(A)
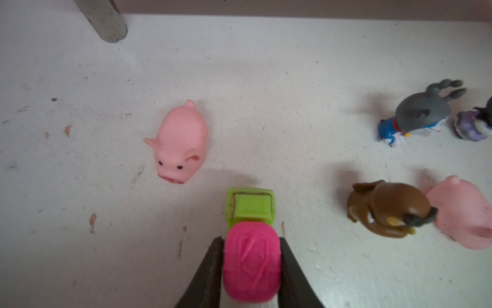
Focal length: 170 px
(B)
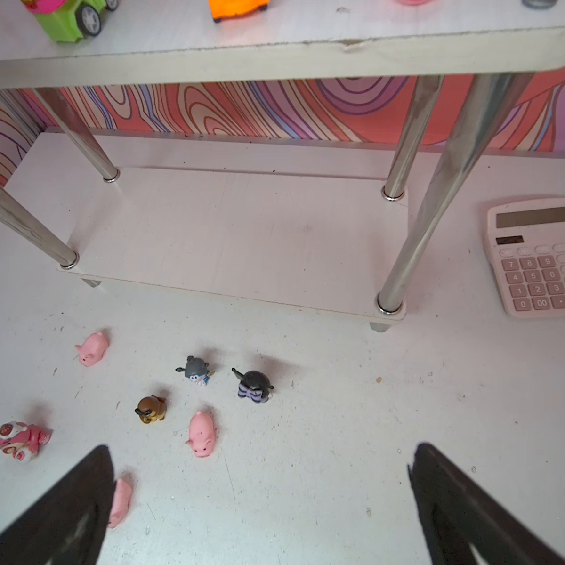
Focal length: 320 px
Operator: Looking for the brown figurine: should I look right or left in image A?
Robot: right
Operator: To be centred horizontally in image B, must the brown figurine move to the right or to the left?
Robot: right
